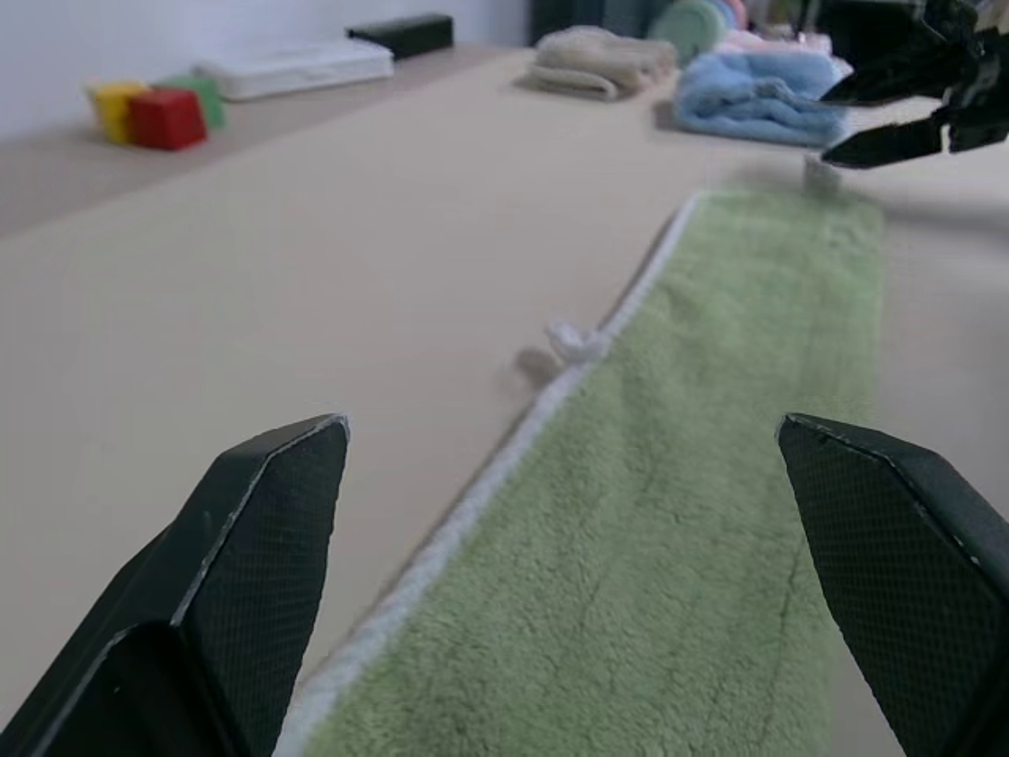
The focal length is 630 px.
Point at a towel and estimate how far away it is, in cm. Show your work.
Location: (590, 62)
Endpoints: (536, 52), (666, 75)
Span in pixels = sqrt((666 - 536)^2 + (75 - 52)^2) = 132 px
Real span ≈ 14.4 cm
Distance from the camera = focal length * real span / span in pixels = 630 * 14.4 / 132 = 68.7 cm
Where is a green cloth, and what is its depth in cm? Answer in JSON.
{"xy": [628, 606], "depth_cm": 17.3}
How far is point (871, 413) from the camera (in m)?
0.247
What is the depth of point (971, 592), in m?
0.060
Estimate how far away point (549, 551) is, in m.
0.187
